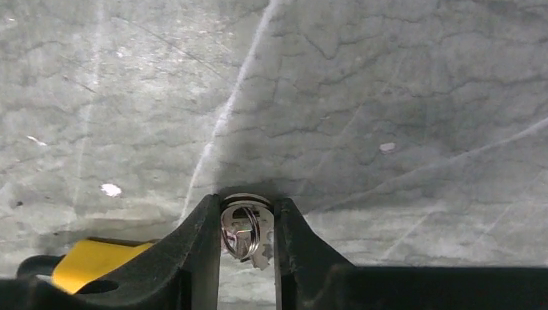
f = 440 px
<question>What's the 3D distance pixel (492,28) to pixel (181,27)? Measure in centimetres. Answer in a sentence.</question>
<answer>As the crow flies, pixel (492,28) to pixel (181,27) is 8.0 cm.</answer>
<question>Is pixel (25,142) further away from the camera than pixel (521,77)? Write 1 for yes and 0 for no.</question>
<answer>1</answer>
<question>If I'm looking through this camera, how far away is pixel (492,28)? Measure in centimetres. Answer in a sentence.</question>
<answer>The photo places pixel (492,28) at a depth of 10.7 cm.</answer>
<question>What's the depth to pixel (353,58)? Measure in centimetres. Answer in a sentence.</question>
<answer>The camera sees pixel (353,58) at a depth of 11.6 cm.</answer>
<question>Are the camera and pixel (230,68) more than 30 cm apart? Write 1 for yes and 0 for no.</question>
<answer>0</answer>
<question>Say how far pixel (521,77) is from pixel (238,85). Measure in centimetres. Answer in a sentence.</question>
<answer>distance from pixel (521,77) to pixel (238,85) is roughly 7.6 cm</answer>
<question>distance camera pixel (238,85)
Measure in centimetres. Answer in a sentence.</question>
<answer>The z-distance from the camera to pixel (238,85) is 12.6 cm.</answer>
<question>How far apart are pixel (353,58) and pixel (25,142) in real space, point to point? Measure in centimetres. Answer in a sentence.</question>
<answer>The distance of pixel (353,58) from pixel (25,142) is about 11.4 cm.</answer>
